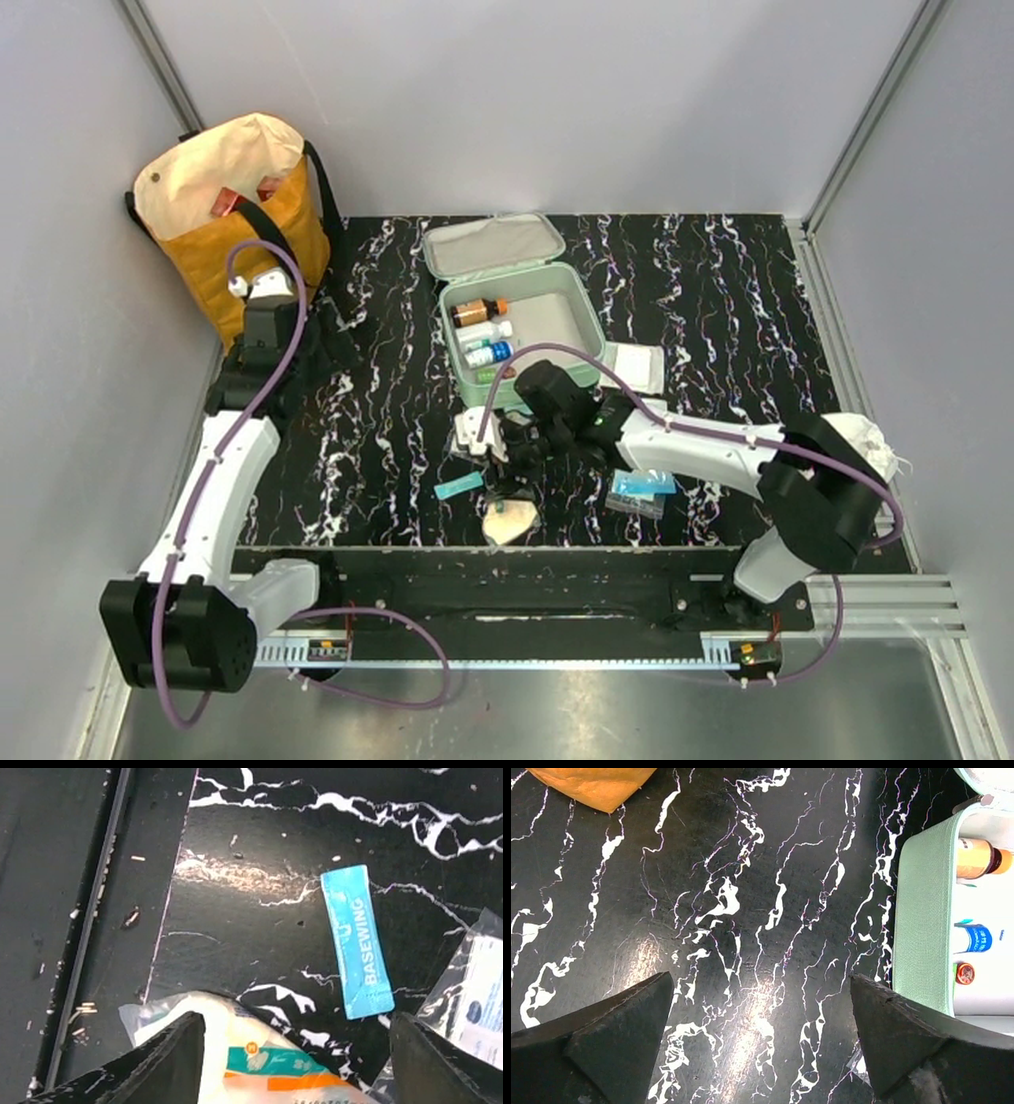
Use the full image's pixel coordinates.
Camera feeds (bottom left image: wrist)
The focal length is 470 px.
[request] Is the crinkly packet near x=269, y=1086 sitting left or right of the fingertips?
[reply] left
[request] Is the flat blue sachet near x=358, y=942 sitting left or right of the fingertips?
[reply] right
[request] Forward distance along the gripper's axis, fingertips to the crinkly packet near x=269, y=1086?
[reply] ~1.8 cm
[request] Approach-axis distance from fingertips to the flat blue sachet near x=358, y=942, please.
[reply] ~8.2 cm
